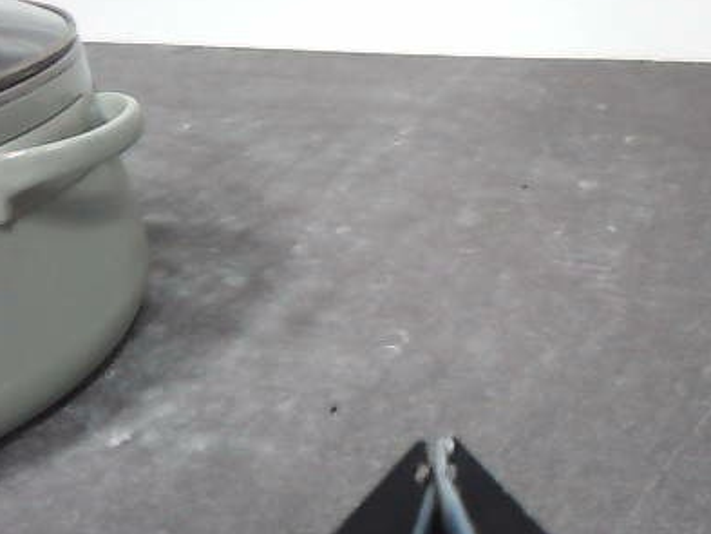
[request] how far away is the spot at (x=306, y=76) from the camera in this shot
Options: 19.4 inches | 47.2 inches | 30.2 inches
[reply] 30.2 inches
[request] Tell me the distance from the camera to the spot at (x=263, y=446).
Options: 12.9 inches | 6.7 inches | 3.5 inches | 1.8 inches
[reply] 12.9 inches
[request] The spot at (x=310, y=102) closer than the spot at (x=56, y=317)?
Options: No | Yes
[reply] No
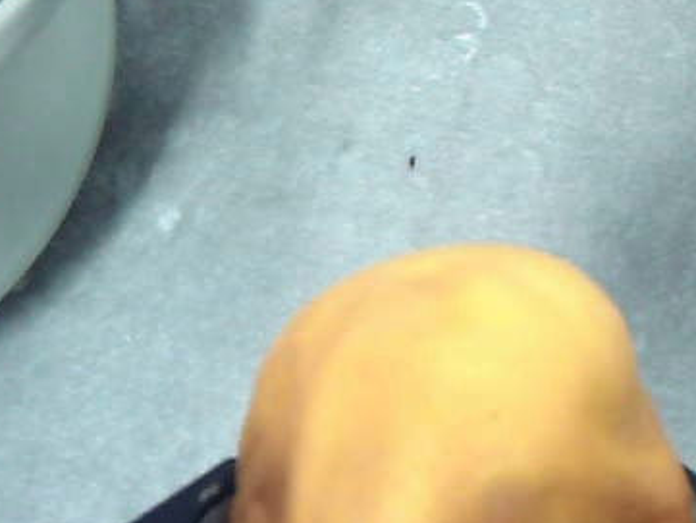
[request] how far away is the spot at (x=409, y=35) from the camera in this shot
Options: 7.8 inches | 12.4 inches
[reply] 12.4 inches
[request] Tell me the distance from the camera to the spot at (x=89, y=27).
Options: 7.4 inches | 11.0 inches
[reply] 11.0 inches
